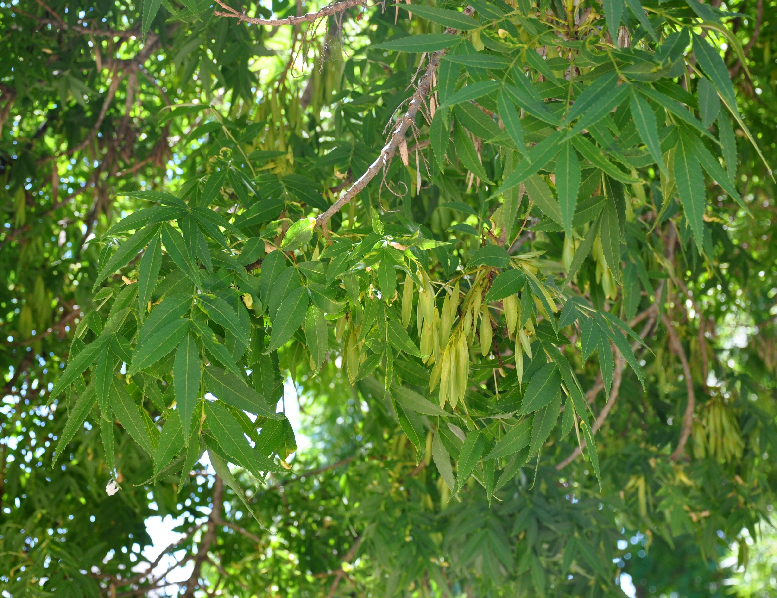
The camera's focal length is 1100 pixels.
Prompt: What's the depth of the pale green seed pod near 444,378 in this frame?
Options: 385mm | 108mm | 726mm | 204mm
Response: 726mm

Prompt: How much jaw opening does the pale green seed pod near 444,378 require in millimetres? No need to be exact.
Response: 7mm

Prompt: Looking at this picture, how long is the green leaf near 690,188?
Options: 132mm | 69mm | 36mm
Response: 69mm

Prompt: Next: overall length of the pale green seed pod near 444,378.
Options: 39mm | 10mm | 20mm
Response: 39mm

